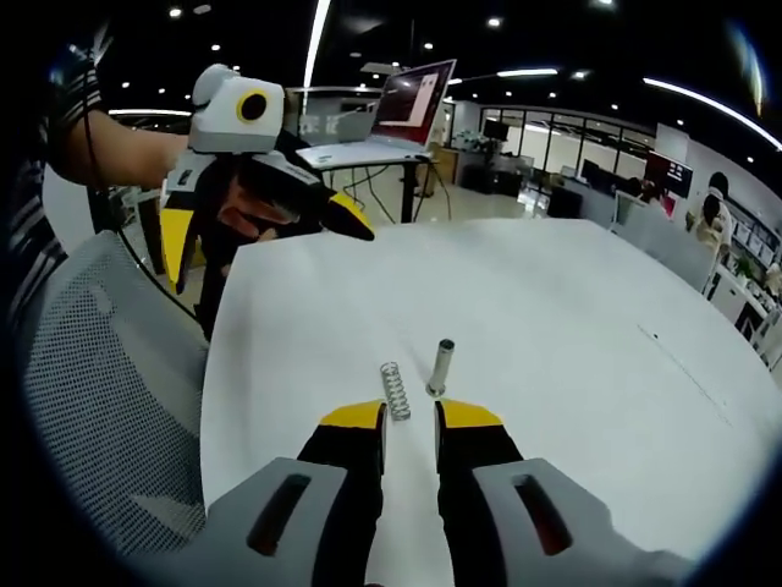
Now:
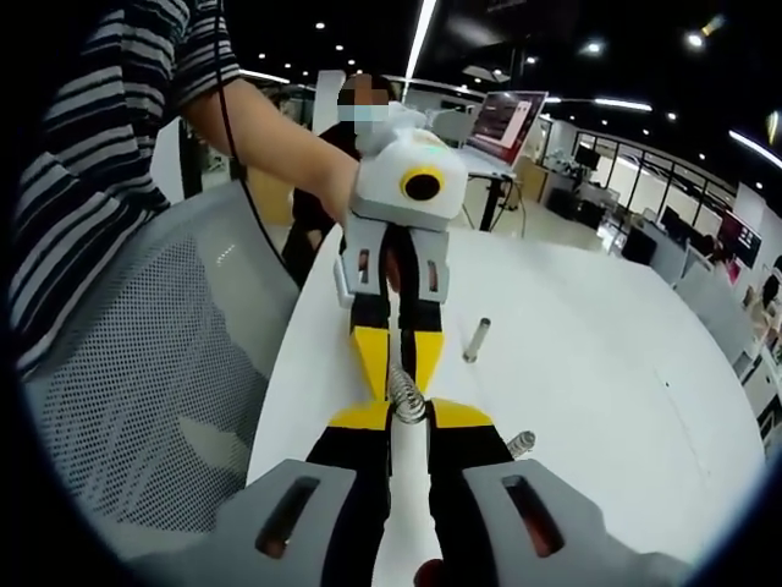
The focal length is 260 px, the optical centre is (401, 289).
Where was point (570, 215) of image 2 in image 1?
[487, 189]
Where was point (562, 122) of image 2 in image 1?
[465, 102]
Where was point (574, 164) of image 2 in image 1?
[484, 139]
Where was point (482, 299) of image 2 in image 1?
[425, 301]
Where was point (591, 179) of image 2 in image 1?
[503, 150]
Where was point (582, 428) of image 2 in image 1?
[592, 421]
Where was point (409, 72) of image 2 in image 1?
[307, 80]
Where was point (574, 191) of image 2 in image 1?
[488, 165]
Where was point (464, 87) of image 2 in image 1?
[363, 86]
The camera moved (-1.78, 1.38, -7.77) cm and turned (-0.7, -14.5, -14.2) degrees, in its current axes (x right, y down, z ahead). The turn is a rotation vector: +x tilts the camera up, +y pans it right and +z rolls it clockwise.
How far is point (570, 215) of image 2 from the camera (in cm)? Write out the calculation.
In image 1: (487, 189)
Lens distortion: too large to triangulate
Depth by eye ≈ 407.3 cm
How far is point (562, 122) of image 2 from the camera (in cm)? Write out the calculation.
In image 1: (465, 102)
Lens distortion: too large to triangulate
Depth by eye ≈ 412.0 cm
